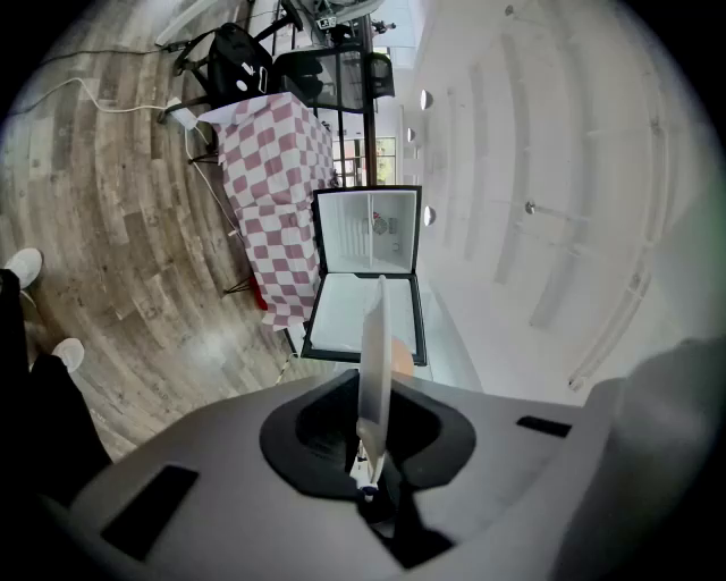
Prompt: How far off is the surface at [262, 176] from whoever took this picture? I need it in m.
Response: 0.553

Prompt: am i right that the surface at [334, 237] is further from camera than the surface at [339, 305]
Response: yep

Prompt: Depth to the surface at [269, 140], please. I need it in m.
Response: 0.479

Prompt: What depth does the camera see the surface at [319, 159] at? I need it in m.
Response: 0.732

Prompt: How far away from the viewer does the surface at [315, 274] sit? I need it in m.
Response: 0.801

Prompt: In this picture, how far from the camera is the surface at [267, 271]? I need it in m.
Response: 0.765

